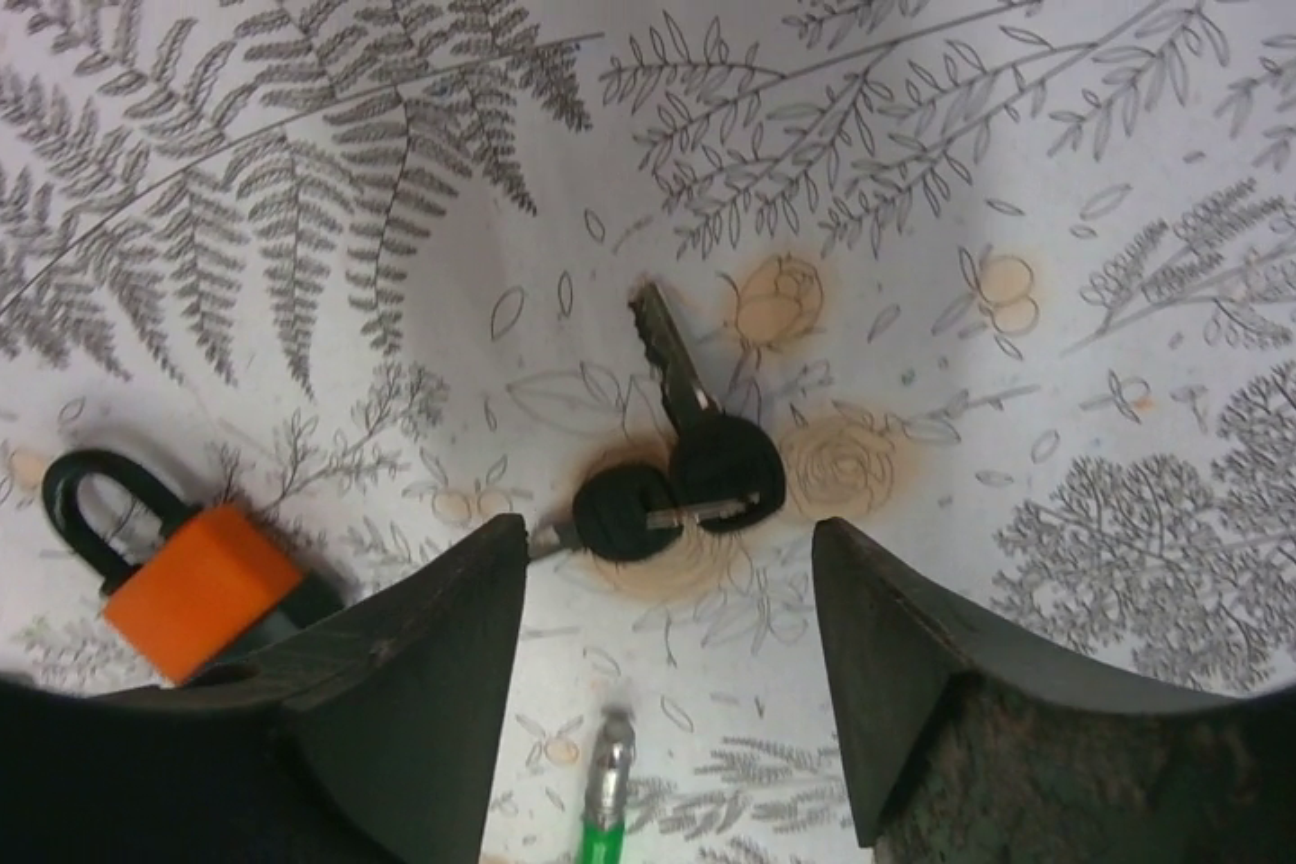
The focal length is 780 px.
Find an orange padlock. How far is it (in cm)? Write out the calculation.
Location: (186, 602)
Edges: (65, 456), (242, 633)
Size in the image = √((242 - 65)² + (633 - 456)²) = 250 px
Real size ≈ 5.7 cm
Distance from the camera = focal length × real size / size in the image = 780 × 5.7 / 250 = 17.8 cm
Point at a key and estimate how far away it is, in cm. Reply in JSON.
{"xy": [726, 463], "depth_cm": 15.8}
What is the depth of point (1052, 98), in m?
0.14
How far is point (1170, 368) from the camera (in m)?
0.16
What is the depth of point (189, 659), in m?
0.18
